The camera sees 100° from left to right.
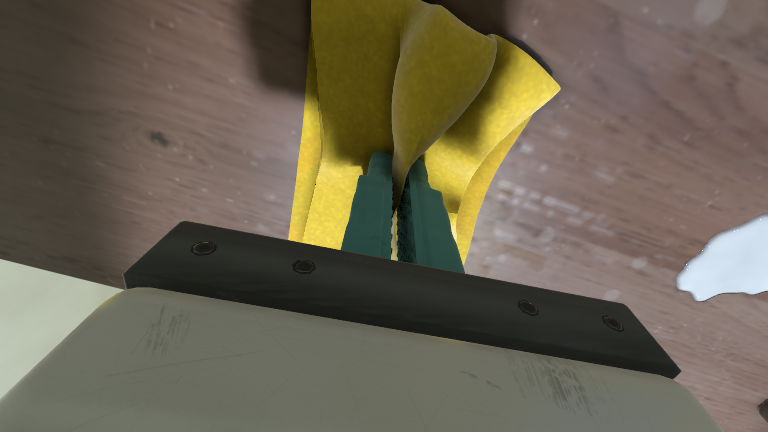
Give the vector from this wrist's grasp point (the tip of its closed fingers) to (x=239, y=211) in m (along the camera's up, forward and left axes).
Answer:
(-0.020, 0.017, 0.096)

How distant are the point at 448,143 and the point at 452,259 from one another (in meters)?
0.086

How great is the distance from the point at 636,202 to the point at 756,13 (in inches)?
3.82

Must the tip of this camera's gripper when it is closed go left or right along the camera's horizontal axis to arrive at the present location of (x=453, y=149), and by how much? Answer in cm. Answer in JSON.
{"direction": "right", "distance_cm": 3.0}

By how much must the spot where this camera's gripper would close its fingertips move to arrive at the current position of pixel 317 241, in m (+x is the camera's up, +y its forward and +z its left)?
(-0.039, 0.020, 0.048)

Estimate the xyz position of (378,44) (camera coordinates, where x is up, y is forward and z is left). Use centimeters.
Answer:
(7.8, 14.8, 0.2)

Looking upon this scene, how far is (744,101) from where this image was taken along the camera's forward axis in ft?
0.540

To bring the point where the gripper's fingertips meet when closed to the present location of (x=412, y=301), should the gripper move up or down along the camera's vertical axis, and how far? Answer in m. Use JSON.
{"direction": "down", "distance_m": 0.041}

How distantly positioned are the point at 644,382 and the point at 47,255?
32.1 centimetres

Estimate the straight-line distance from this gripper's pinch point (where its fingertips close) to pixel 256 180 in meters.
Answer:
0.081

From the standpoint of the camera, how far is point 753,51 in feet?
0.503

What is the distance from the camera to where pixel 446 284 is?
7.4cm

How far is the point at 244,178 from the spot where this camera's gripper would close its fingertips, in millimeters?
88

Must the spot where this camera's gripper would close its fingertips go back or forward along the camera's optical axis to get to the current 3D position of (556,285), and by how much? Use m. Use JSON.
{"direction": "forward", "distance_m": 0.042}

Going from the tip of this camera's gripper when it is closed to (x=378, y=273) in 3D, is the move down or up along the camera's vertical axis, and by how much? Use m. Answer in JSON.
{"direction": "down", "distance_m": 0.036}

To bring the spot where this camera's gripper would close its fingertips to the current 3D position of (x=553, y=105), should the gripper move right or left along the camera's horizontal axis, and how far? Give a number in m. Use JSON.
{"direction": "right", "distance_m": 0.081}

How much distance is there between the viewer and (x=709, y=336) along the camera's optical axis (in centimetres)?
24.9

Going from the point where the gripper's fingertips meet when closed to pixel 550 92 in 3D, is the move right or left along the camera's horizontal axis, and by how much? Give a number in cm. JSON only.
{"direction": "right", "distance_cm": 7.2}

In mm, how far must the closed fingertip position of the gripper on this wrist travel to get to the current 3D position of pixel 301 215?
64

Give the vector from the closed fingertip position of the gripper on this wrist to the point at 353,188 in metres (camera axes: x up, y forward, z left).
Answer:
(-0.007, 0.002, 0.024)
